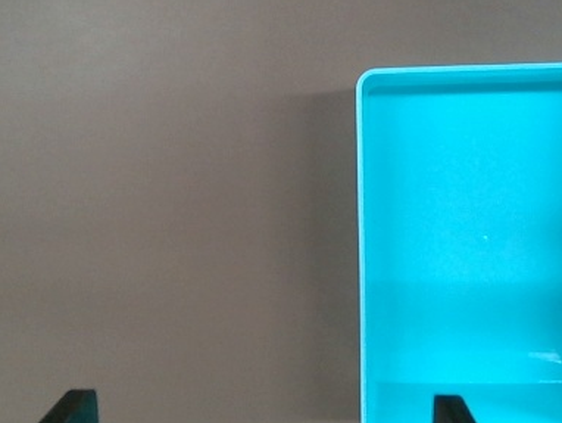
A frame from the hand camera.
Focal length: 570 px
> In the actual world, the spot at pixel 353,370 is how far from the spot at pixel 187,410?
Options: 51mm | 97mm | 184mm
184mm
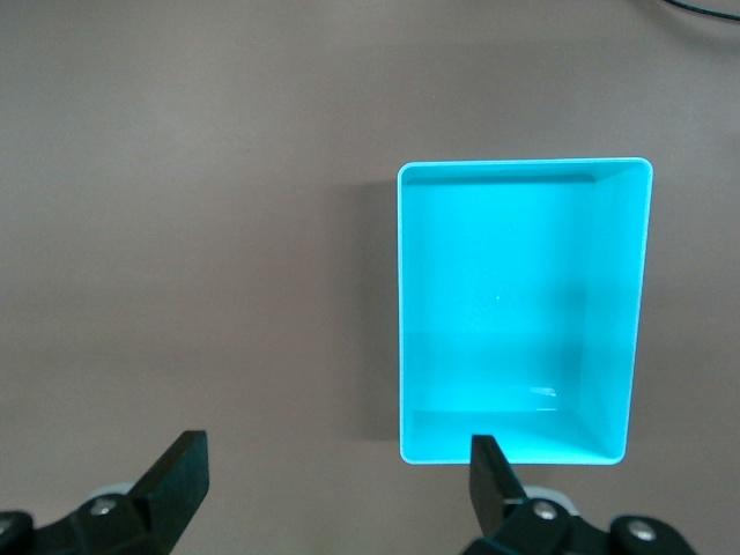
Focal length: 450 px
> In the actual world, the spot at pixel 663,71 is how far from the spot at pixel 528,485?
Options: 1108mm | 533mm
533mm
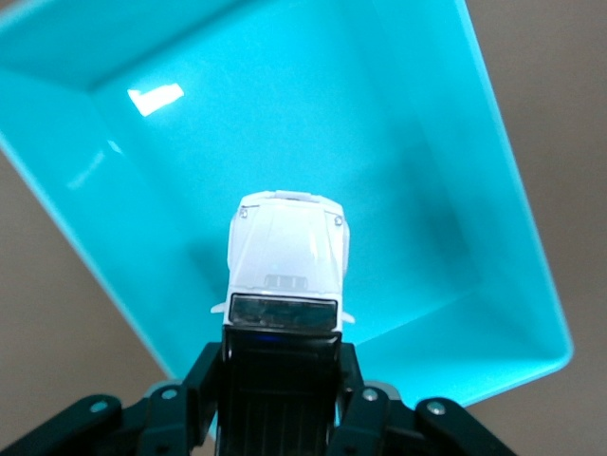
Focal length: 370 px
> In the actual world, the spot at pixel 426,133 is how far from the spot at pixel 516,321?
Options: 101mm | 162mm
162mm
